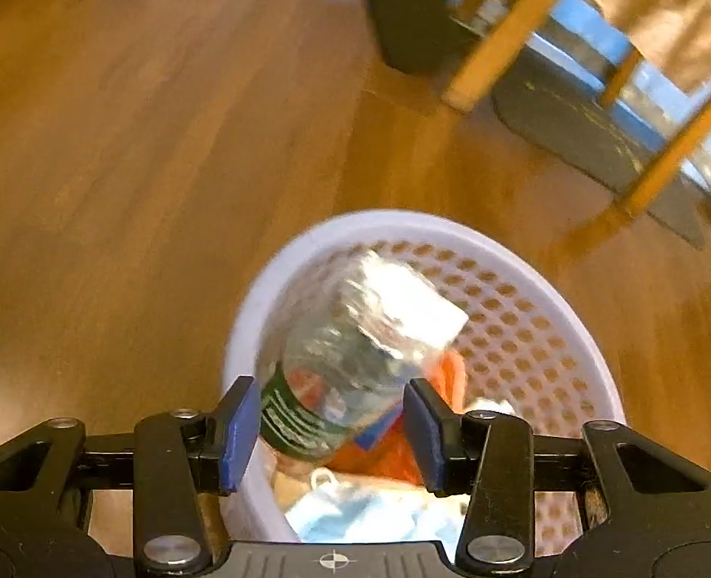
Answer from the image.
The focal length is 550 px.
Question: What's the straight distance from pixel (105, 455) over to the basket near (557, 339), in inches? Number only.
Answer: 11.9

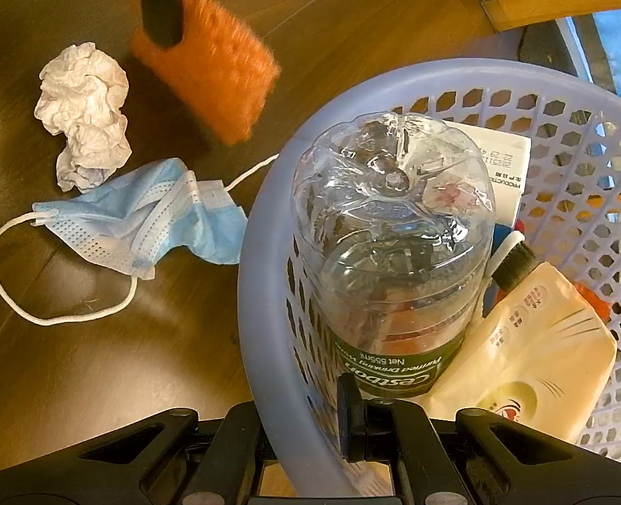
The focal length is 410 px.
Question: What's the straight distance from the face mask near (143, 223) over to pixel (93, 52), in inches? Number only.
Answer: 3.4

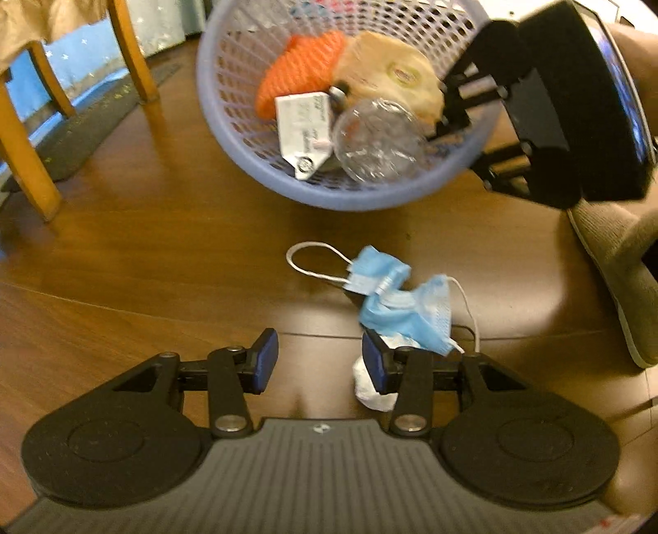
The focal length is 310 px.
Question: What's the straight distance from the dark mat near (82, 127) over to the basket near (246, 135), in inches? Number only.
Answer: 26.4

